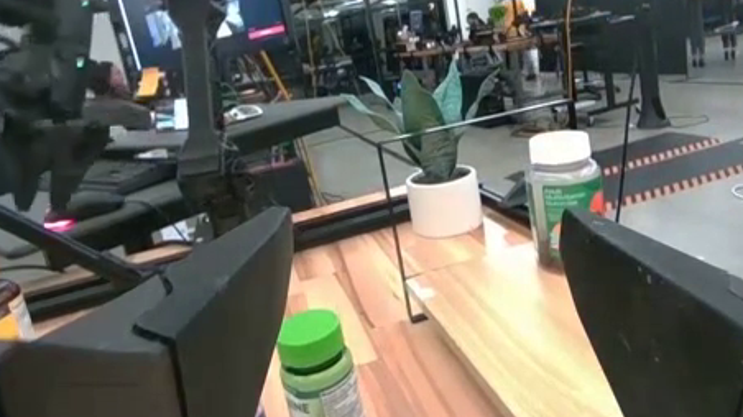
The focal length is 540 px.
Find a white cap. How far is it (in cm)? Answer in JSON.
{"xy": [559, 148], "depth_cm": 44.7}
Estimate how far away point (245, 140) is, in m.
1.094
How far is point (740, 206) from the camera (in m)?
2.511
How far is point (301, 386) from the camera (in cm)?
33.8
